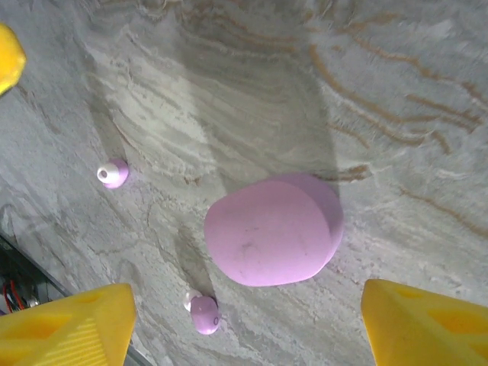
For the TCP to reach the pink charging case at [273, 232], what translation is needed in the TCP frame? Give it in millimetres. right: 9 / up: 9 / forward: 22
